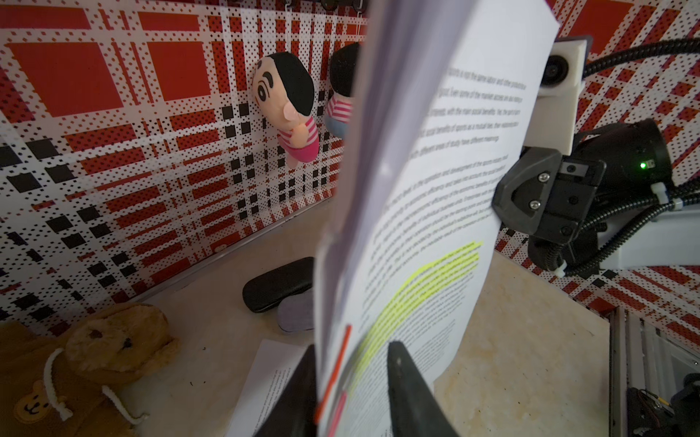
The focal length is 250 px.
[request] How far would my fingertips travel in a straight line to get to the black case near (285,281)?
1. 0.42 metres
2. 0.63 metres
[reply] 1. 0.42 metres
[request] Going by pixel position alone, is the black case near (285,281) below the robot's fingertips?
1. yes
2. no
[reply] 2. no
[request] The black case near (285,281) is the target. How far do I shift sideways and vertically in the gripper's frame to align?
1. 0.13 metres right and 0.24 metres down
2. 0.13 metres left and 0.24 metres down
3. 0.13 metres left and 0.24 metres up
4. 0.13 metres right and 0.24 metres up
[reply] 2. 0.13 metres left and 0.24 metres down
